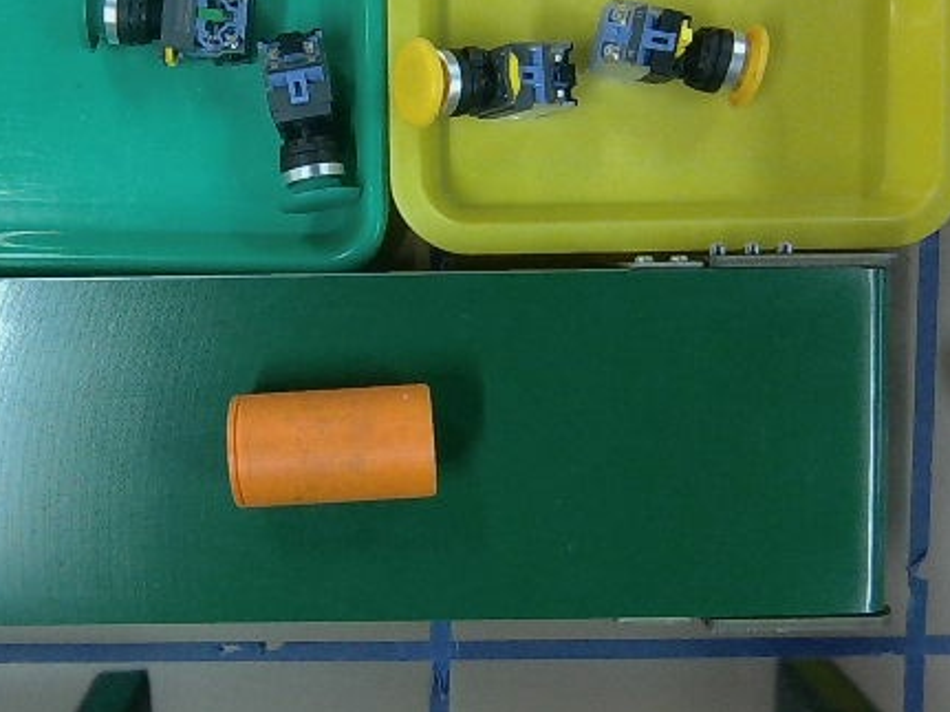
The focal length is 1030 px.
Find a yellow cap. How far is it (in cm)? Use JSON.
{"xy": [417, 73], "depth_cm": 44.0}
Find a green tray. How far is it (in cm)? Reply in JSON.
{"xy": [7, 146], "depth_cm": 49.5}
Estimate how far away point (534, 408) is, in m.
0.434
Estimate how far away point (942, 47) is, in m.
0.467
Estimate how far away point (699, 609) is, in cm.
43.7
